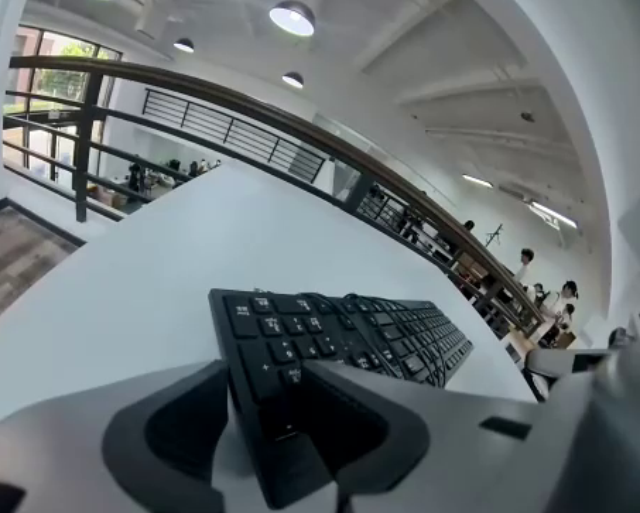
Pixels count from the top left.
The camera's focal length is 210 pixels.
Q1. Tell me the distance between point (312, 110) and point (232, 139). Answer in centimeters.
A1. About 195cm.

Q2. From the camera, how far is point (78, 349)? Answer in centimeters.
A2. About 5cm.

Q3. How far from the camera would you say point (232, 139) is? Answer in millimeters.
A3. About 4340mm.

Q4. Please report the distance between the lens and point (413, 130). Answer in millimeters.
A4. About 4888mm.

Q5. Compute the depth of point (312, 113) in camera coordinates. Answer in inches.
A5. About 173in.

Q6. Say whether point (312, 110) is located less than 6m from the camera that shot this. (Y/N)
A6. Y.

